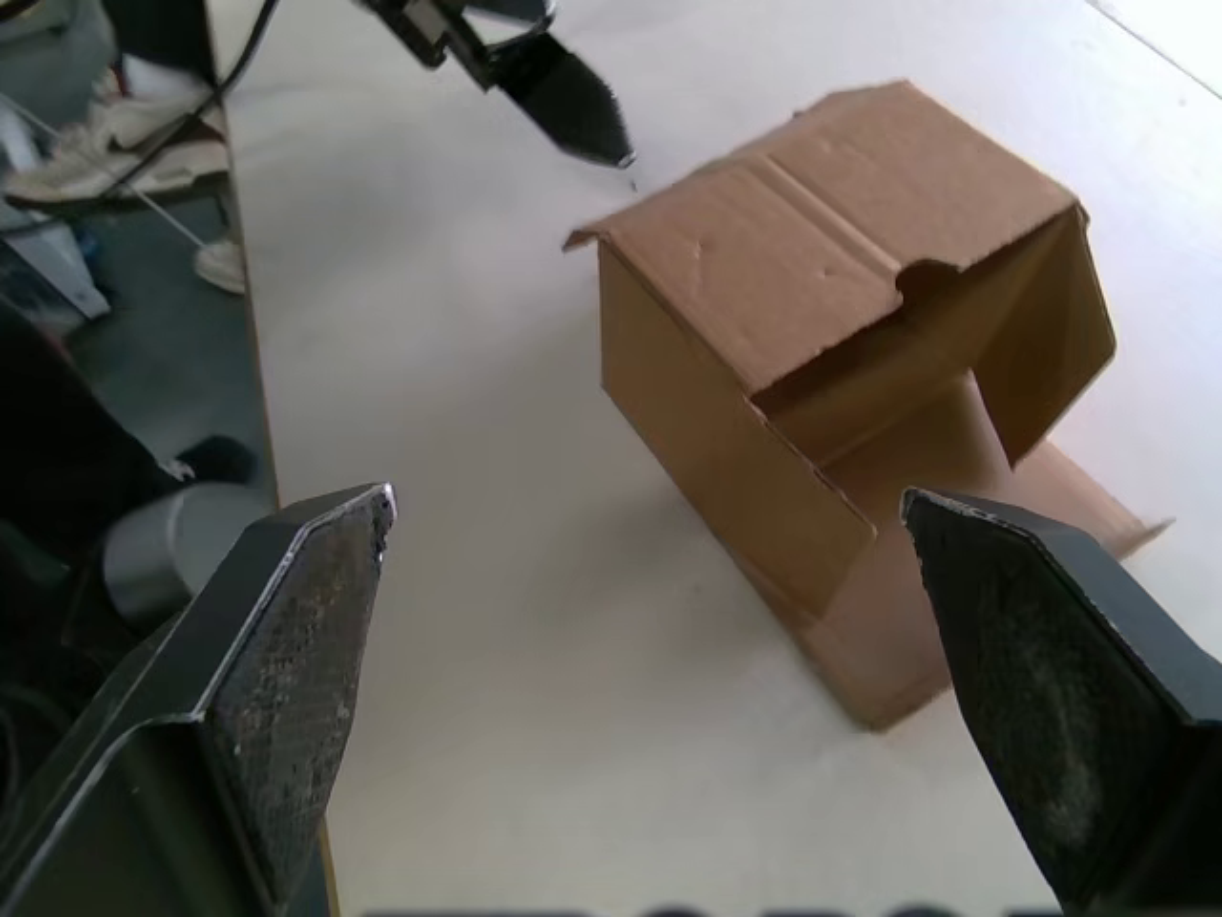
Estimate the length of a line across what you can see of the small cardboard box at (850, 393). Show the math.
True size ≈ 12.7 cm
Endpoints: (697, 507), (1086, 220)
Apparent size = √((1086 − 697)² + (507 − 220)²) = 483 px
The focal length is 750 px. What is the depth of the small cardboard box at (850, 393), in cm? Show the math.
Depth = focal length × true size / apparent size = 750 × 12.7 / 483 = 19.7 cm
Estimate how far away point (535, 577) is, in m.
0.225
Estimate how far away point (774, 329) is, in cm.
18.2
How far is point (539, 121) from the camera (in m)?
0.266
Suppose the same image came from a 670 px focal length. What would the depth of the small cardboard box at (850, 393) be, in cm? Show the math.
Depth = focal length × true size / apparent size = 670 × 12.7 / 483 = 17.6 cm
